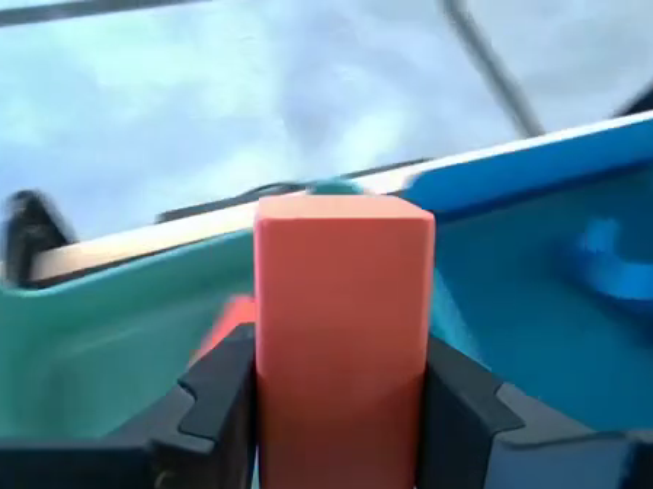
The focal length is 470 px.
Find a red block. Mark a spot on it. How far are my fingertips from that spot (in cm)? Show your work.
Where the fingertips would meet: at (329, 348), depth ≈ 11.0 cm
Red block: at (345, 246), depth ≈ 7.7 cm
Forward = object depth - fingertip depth = 7.7 - 11.0 = -3.3 cm
Right of the fingertips ≈ 0.0 cm
Down from the fingertips ≈ -2.2 cm
Total distance = √(forward² + right² + down²) = √((-3.3)² + 0.0² + (-2.2)²) = 4.0 cm
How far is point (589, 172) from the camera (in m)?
0.332
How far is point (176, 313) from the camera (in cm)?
26.0
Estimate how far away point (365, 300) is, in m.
0.079
